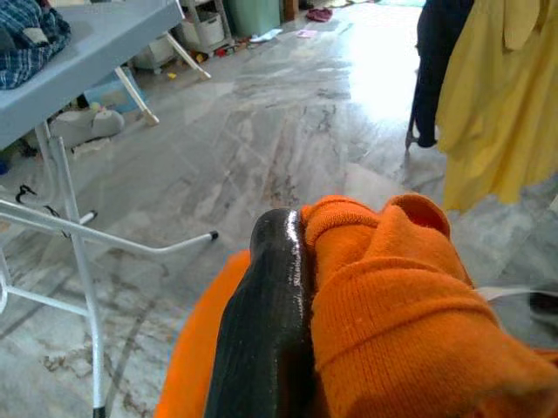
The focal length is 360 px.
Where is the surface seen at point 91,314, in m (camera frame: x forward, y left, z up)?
(0.913, 0.491, -0.272)

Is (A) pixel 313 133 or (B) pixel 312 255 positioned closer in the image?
(B) pixel 312 255

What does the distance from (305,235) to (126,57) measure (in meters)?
0.69

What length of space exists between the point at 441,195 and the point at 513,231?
239 millimetres

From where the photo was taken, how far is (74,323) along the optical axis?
1.09m

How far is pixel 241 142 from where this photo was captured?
160.9 cm

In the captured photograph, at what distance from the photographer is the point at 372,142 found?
148.2 centimetres

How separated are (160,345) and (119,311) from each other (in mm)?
201

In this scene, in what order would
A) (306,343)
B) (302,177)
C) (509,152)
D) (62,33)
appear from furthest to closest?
1. (302,177)
2. (509,152)
3. (62,33)
4. (306,343)

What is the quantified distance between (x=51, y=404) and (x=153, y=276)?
1.361 ft

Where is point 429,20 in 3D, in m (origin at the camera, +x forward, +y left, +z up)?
(0.738, -0.305, 0.393)

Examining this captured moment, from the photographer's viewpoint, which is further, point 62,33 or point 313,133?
point 313,133

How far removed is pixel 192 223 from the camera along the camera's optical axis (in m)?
1.30

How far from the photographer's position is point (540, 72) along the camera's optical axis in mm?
803

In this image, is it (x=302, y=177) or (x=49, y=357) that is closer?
(x=49, y=357)

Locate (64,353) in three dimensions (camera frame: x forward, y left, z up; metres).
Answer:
(1.027, 0.629, -0.416)

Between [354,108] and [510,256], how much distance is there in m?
0.94

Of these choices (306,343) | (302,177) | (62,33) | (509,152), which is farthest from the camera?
(302,177)

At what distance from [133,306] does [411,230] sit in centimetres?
118.1

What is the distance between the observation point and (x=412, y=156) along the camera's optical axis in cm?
138.7

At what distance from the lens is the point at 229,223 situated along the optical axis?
4.164 ft

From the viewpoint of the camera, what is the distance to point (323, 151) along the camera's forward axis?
1481 mm

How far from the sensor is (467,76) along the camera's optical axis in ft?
2.38
